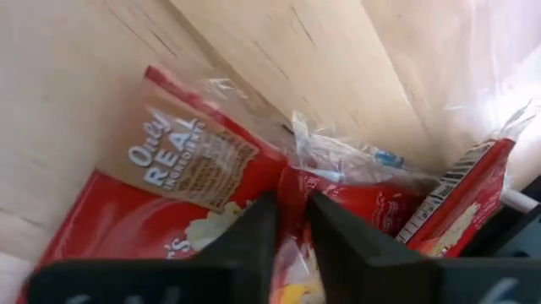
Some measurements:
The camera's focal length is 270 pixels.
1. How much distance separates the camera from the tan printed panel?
roughly 8.5 cm
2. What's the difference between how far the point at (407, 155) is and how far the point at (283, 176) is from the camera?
roughly 3.8 cm
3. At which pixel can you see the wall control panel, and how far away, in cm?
not in view
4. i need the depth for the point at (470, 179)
roughly 11.1 cm
